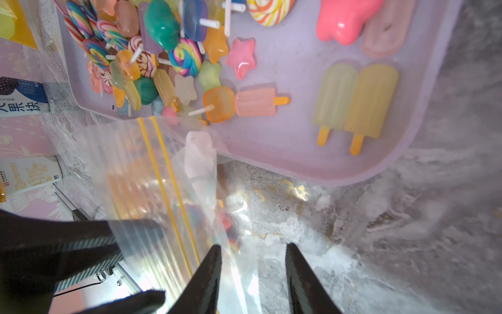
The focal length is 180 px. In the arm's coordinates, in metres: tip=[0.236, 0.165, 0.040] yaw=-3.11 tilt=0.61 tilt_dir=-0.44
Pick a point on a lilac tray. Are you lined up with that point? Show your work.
Lilac tray: at (274, 142)
Where the gripper would land if lowered straight down: (277, 223)
Offset right in the image ≈ -0.001 m
Offset up in the image ≈ 0.054 m
Image right, in the arm's axes = (cos(yaw), sin(yaw)) = (cos(-3.11), sin(-3.11)) = (-1.000, -0.032)
Image up, in the arm's axes = (-sin(yaw), cos(yaw)) = (0.032, -1.000)
Move = offset right × image right + offset up × image up = -0.001 × (-1.000, -0.032) + 0.054 × (0.032, -1.000) = (0.003, -0.054) m
Target = tip + move = (0.236, 0.165) + (0.003, -0.054) = (0.239, 0.111) m
Length of the move = √(0.003² + (-0.054)²) = 0.054 m
Lined up (within 0.02 m)? 0.054 ≥ 0.02, so no
